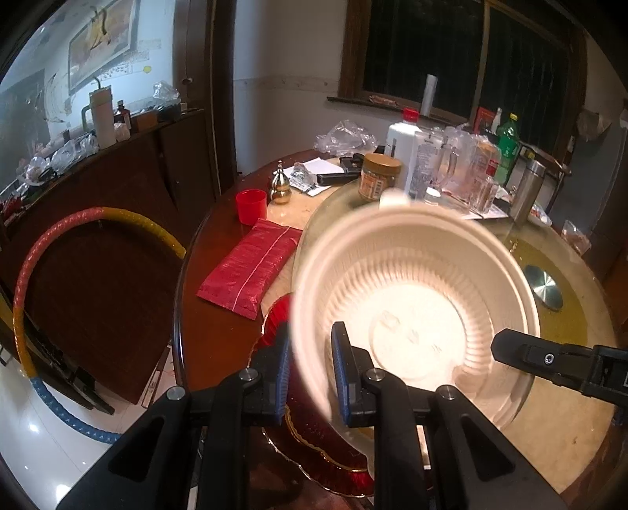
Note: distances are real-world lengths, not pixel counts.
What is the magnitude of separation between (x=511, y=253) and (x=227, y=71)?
1673mm

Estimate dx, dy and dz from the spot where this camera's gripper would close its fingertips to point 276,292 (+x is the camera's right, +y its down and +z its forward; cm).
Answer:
(-4.3, -0.2, 16.8)

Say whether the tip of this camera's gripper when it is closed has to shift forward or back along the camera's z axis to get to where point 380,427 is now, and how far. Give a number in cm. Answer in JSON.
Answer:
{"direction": "back", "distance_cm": 7.4}

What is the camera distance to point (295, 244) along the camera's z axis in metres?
0.354

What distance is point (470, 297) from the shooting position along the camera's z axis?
0.141m

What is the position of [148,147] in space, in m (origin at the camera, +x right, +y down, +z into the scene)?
(-0.710, -0.513, 0.783)

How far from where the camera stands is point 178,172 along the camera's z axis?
3.416ft

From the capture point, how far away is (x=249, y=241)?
0.344 m

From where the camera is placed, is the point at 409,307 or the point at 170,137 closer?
the point at 409,307

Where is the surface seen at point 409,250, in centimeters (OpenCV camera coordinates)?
(6.7, -1.0, 15.4)

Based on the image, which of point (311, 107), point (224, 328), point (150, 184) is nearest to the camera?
point (224, 328)

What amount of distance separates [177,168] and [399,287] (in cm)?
124.7

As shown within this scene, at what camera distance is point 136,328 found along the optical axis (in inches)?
31.11

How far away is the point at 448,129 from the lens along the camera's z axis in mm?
463

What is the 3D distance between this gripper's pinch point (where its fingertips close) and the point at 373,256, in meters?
0.061

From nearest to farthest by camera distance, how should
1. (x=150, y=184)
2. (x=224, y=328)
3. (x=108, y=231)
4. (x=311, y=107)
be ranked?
(x=224, y=328)
(x=108, y=231)
(x=150, y=184)
(x=311, y=107)

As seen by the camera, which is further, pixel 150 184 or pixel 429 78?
pixel 429 78

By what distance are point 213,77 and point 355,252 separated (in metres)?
1.603

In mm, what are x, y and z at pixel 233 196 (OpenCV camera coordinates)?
(-162, -144, 473)

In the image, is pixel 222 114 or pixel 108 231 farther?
pixel 222 114

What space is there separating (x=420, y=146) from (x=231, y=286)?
1.144 feet

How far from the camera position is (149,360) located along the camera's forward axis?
2.803 ft

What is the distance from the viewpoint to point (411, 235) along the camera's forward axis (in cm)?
14.9

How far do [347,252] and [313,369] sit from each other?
71 millimetres

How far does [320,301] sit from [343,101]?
1.617 meters

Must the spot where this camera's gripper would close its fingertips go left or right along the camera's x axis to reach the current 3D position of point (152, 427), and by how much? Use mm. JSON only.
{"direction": "left", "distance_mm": 48}

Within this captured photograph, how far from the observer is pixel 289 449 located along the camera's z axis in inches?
4.40
